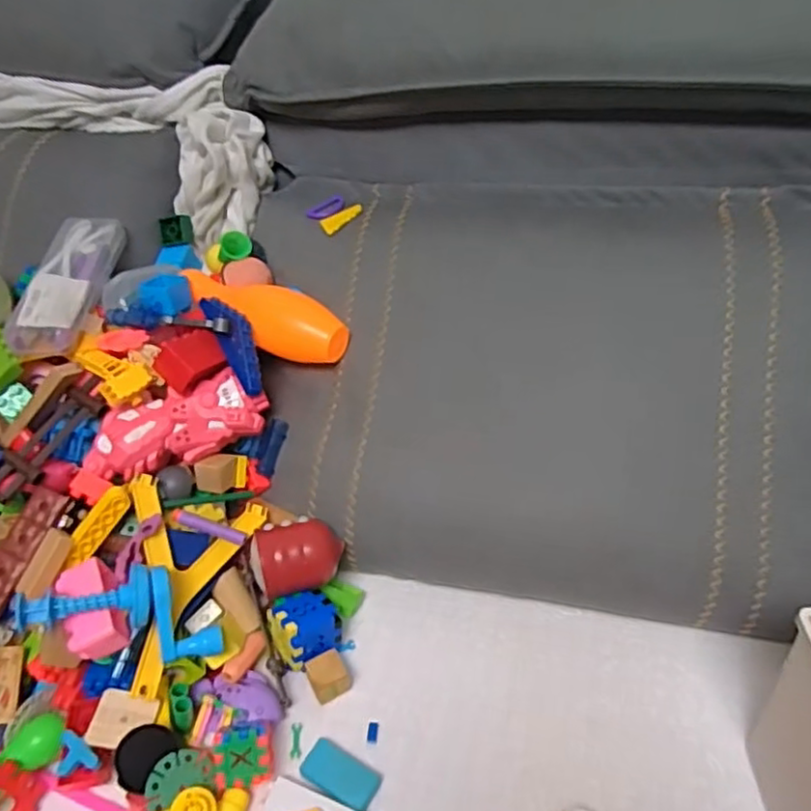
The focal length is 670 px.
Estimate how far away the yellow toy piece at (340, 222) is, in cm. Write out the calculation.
Edges: (321, 228), (362, 208)
Actual size ≈ 5.0 cm
Size in the image = √((362 - 321)² + (228 - 208)²) = 46 px
Distance = focal length · actual size / size in the image = 670 · 5.0 / 46 = 72.8 cm
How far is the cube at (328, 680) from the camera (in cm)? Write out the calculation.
Edges: (319, 654), (339, 696)
Actual size ≈ 4.1 cm
Size in the image = √((339 - 319)² + (696 - 654)²) = 47 px
Distance = focal length · actual size / size in the image = 670 · 4.1 / 47 = 58.4 cm
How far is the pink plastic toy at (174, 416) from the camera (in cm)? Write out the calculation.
Edges: (82, 463), (265, 395)
Actual size ≈ 18.6 cm
Size in the image = √((265 - 82)² + (463 - 395)²) = 195 px
Distance = focal length · actual size / size in the image = 670 · 18.6 / 195 = 63.9 cm
